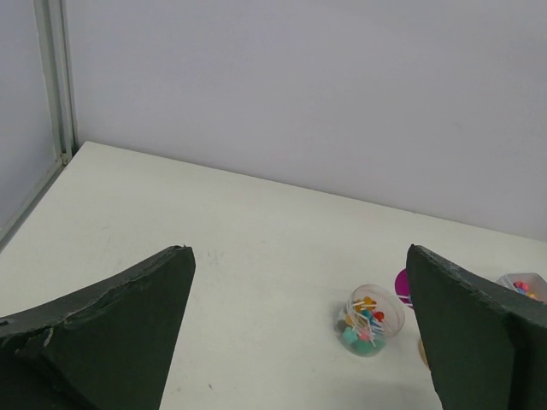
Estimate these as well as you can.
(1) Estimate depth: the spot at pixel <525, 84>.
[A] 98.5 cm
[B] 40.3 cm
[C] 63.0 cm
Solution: C
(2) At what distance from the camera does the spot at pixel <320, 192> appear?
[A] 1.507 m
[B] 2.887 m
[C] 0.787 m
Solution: C
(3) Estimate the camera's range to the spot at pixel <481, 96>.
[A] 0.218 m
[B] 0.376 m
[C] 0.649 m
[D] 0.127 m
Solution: C
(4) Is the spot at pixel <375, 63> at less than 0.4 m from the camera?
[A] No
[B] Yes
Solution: A
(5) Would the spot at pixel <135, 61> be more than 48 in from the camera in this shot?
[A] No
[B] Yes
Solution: A
